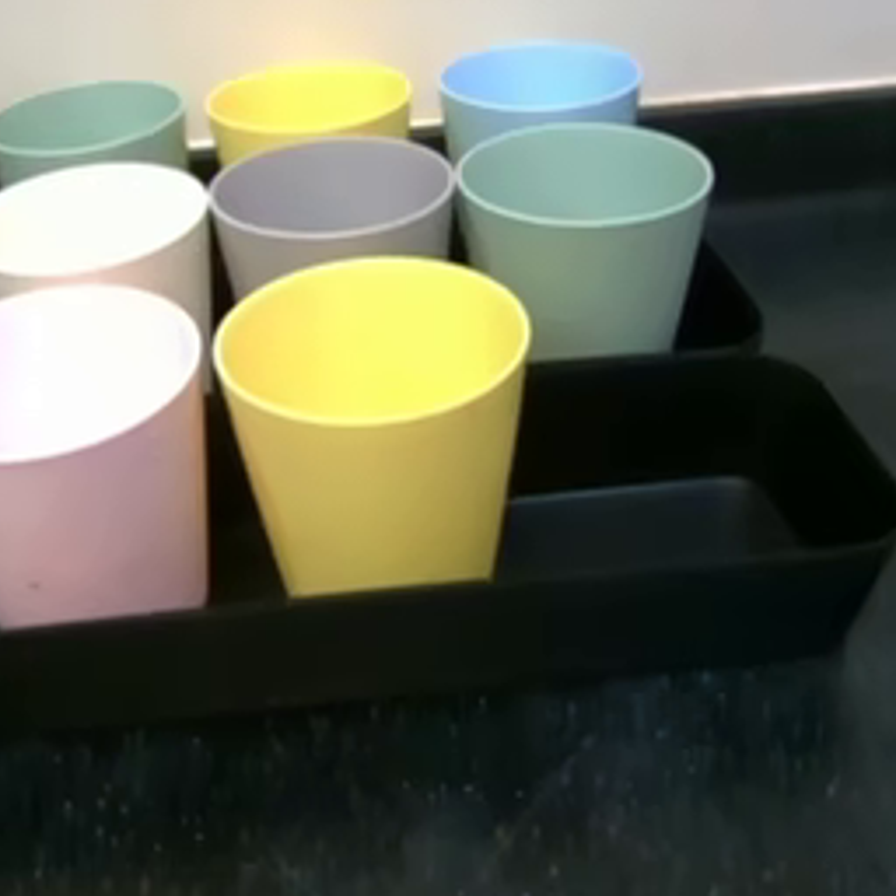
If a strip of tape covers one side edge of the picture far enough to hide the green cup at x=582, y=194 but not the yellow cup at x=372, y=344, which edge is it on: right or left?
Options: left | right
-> right
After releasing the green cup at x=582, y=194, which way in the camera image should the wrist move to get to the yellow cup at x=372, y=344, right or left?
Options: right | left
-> left
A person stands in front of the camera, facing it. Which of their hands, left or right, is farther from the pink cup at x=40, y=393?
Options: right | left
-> left
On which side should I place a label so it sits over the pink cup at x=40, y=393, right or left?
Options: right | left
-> left
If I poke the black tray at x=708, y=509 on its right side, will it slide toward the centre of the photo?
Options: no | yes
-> yes
